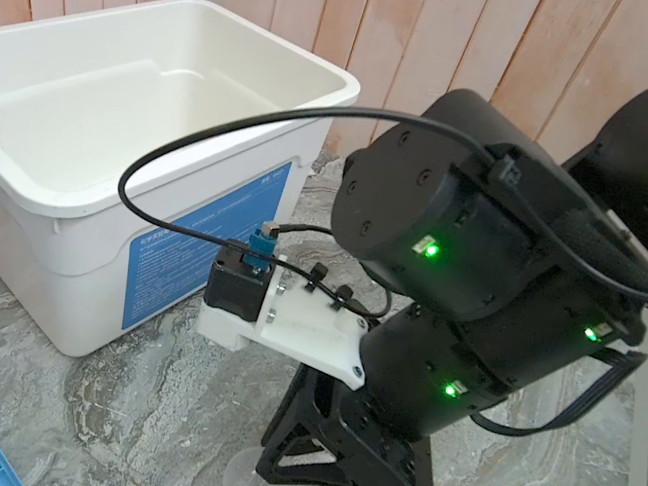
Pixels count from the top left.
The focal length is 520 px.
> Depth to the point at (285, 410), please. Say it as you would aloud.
thirty-two centimetres
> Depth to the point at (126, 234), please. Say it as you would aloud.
thirty-three centimetres
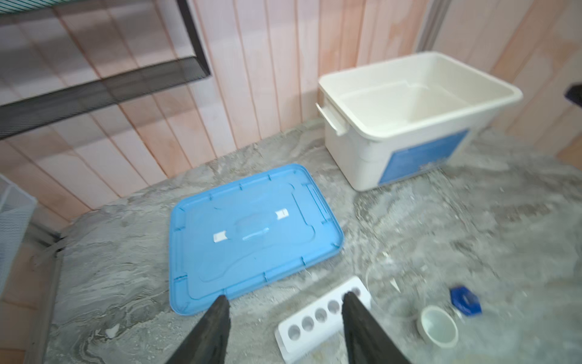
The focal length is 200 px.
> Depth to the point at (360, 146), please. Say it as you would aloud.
thirty-eight centimetres
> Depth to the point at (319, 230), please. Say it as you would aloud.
forty-two centimetres
